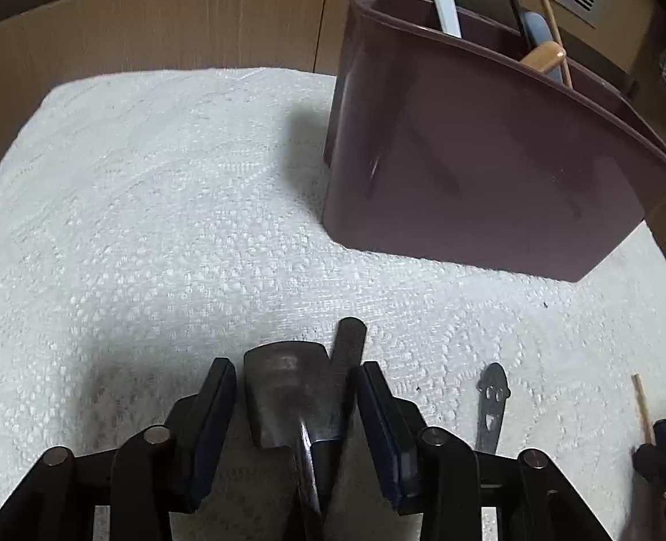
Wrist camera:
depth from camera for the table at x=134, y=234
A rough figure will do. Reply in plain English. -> The depth of the table at x=134, y=234 is 143 millimetres.
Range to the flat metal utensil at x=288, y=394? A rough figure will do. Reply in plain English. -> The z-distance from the camera to the flat metal utensil at x=288, y=394 is 107 millimetres.
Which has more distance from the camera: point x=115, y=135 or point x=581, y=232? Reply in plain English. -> From the camera's viewpoint, the farther of point x=581, y=232 and point x=115, y=135 is point x=115, y=135.
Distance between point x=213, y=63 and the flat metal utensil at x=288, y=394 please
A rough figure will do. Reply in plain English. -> The distance of point x=213, y=63 from the flat metal utensil at x=288, y=394 is about 266 millimetres.
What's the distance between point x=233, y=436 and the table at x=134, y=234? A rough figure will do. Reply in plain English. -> The distance of point x=233, y=436 from the table at x=134, y=234 is about 101 millimetres.
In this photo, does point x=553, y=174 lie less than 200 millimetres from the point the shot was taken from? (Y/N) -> Y
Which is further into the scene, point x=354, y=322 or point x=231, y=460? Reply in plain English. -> Between point x=231, y=460 and point x=354, y=322, the one that lies farther from the camera is point x=354, y=322.
